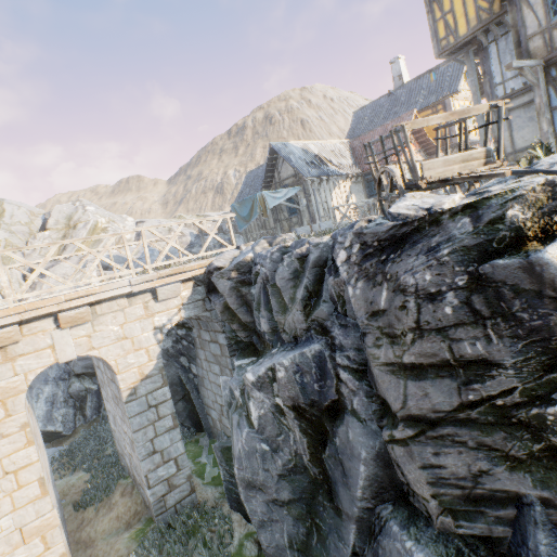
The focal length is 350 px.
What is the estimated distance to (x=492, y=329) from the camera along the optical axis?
405 cm

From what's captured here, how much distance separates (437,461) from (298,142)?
22513 mm

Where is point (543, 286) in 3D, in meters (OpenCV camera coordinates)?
(2.62, 0.07, 3.58)

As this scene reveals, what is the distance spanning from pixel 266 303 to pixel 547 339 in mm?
5001

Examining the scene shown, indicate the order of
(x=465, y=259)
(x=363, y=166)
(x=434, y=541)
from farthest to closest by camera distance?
(x=363, y=166) > (x=434, y=541) > (x=465, y=259)

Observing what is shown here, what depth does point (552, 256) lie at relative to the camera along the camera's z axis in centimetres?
346

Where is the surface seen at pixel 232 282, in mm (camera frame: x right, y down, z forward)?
(-1153, 77, 8485)

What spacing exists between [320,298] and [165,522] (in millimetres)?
7342

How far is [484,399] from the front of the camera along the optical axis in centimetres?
420

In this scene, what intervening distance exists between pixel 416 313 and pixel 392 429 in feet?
5.63

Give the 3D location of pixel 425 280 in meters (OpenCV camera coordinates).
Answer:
(1.78, 0.01, 4.34)

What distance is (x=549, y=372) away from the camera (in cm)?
388

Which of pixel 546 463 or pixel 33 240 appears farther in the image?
pixel 33 240

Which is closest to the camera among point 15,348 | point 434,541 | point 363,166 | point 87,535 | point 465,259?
point 465,259

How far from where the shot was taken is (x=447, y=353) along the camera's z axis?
4348mm

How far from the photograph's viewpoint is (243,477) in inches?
291

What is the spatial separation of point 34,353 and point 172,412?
3.60 m

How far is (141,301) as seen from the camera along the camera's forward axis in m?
8.68

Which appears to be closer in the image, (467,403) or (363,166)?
(467,403)

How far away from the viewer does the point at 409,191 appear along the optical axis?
6.51 metres

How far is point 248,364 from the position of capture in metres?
8.99

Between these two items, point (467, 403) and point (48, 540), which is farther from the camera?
point (48, 540)

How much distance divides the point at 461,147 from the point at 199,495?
421 inches
